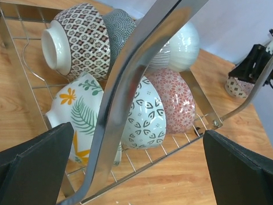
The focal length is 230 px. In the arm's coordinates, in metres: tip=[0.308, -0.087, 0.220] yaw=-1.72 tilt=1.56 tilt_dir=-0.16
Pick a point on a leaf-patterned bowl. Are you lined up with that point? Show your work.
Leaf-patterned bowl: at (74, 113)
Where the gripper would land if lowered straight down: (118, 146)
Offset right in the picture: about -0.022 m
Offset up in the picture: about 0.054 m
Picture right, in the arm's axes = (cos(yaw), sin(yaw)) = (cos(-1.72), sin(-1.72)) = (-0.149, -0.989)
Picture up, in the arm's axes = (-sin(yaw), cos(yaw)) = (0.989, -0.149)
Move = offset right * picture right + offset up * picture up = -0.022 * (-0.149, -0.989) + 0.054 * (0.989, -0.149) = (0.057, 0.014) m
Goal = tip + move = (0.308, -0.087) + (0.057, 0.014) = (0.365, -0.073) m
Distance to move = sqrt(0.057^2 + 0.014^2) = 0.059 m
Lined up (within 0.02 m)? 0.059 >= 0.02, so no
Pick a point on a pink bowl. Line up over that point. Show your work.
Pink bowl: at (179, 99)
Where the gripper would land if lowered straight down: (118, 146)
Offset right in the picture: about 0.121 m
Offset up in the picture: about 0.138 m
Picture right, in the arm's axes = (cos(yaw), sin(yaw)) = (cos(-1.72), sin(-1.72)) = (-0.149, -0.989)
Picture up, in the arm's axes = (-sin(yaw), cos(yaw)) = (0.989, -0.149)
Move = offset right * picture right + offset up * picture up = 0.121 * (-0.149, -0.989) + 0.138 * (0.989, -0.149) = (0.118, -0.140) m
Goal = tip + move = (0.308, -0.087) + (0.118, -0.140) = (0.426, -0.227) m
Distance to move = sqrt(0.118^2 + (-0.140)^2) = 0.183 m
Lined up already (within 0.02 m)? 0.183 >= 0.02, so no
